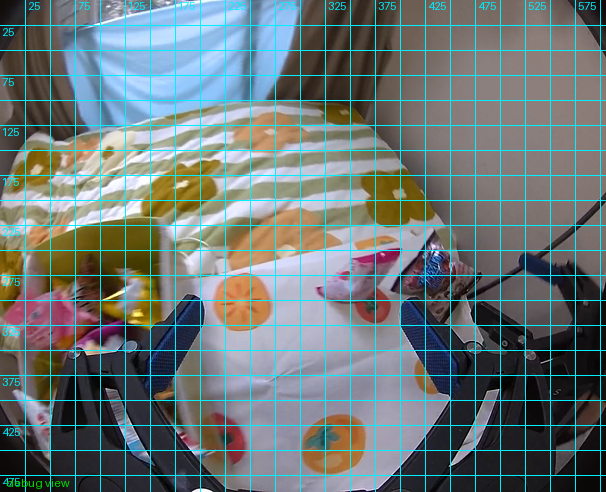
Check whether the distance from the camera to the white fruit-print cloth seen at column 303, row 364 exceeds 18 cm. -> Yes
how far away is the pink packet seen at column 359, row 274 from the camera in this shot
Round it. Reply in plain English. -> Somewhere near 29 cm.
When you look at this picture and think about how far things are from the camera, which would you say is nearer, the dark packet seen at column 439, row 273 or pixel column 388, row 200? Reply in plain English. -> The dark packet seen at column 439, row 273 is in front.
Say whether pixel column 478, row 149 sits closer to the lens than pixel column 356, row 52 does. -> Yes
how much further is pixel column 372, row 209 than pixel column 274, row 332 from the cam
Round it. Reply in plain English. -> That's about 41 cm.
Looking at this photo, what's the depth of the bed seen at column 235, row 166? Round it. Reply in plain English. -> The camera is 76 cm from the bed seen at column 235, row 166.
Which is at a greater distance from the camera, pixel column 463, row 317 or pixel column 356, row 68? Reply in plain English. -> Pixel column 356, row 68 is the more distant one.
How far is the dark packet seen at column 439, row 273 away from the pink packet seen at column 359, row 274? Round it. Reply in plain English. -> Around 13 cm, point to point.
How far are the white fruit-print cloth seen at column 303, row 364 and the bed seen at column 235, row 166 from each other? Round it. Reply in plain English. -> 67 cm
